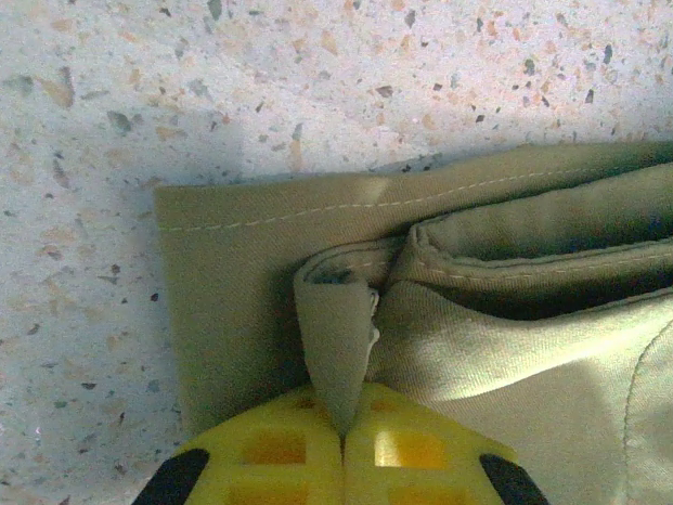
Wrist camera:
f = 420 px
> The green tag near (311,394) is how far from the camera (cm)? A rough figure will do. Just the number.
green tag not found
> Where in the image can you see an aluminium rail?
aluminium rail not visible
